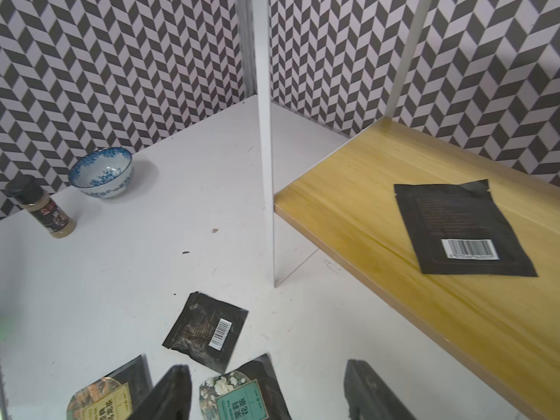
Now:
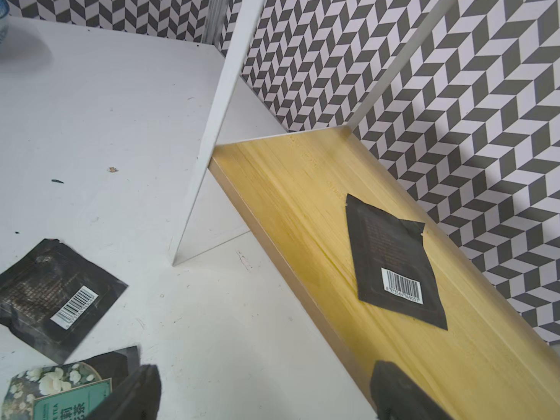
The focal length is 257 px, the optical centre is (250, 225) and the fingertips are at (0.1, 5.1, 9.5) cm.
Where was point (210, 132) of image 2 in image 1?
[267, 185]
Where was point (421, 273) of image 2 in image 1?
[492, 230]
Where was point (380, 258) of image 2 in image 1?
[439, 230]
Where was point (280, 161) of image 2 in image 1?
[327, 183]
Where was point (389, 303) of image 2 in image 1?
[457, 268]
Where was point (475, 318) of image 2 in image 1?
out of view
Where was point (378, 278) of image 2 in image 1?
[439, 249]
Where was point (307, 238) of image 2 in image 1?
[362, 237]
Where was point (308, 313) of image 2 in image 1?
[380, 297]
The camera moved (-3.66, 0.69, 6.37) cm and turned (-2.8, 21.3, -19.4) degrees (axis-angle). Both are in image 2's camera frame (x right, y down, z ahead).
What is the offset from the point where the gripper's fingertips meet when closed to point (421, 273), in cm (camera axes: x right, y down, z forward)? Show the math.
In image 1: (492, 230)
Lens distortion: small
Without the rotation = (492, 230) rotated by (2.8, -21.3, 19.4) degrees = (345, 267)
Disparity in x = 345 - 421 = -76 px
Pixels from centre = 345 - 250 = 95 px
Depth = (focal length * move right - pixels from centre * move ahead) / disparity = (257 * (-3.66) - 95 * 6.37) / (-76) = (-940.62 - 605.15) / (-76) = -1545.77 / (-76) = 20.3 cm
Right of the camera ~ 13.4 cm
Down from the camera ~ 3.6 cm
From the fingertips = (right, down, depth) - fingertips = (13.4, 3.6, 20.3) - (0.1, 5.1, 9.5) = (13.3, -1.5, 10.8) cm
Between the fingers? no
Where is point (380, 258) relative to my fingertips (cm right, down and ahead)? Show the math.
In image 1: (439, 230)
Lens distortion: small
Without the rotation = (439, 230) rotated by (2.8, -21.3, 19.4) degrees = (312, 255)
Disparity in x = 312 - 380 = -68 px
Pixels from centre = 312 - 250 = 62 px
Depth = (focal length * move right - pixels from centre * move ahead) / disparity = (257 * (-3.66) - 62 * 6.37) / (-68) = (-940.62 - 394.94) / (-68) = -1335.56 / (-68) = 19.6 cm
Right of the camera ~ 9.8 cm
Down from the camera ~ 2.3 cm
From the fingertips = (right, down, depth) - fingertips = (9.8, 2.3, 19.6) - (0.1, 5.1, 9.5) = (9.7, -2.8, 10.1) cm
Between the fingers? no
